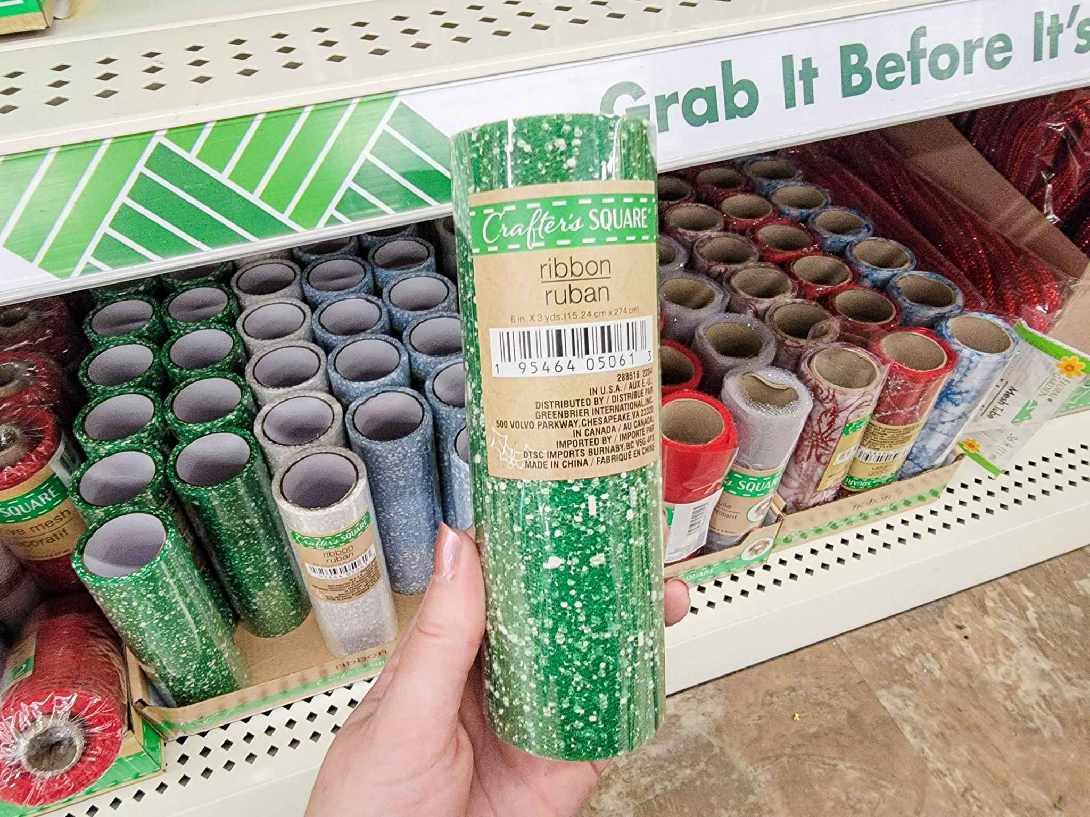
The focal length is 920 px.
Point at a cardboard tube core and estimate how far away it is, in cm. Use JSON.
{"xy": [124, 545], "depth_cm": 41.4}
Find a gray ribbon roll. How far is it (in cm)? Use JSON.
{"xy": [338, 548], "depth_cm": 42.2}
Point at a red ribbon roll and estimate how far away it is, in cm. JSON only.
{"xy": [784, 241], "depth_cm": 59.8}
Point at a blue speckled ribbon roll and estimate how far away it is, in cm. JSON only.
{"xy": [401, 480], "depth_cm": 45.8}
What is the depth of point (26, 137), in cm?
30.2
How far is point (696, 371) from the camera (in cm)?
50.5
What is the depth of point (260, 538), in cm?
45.0
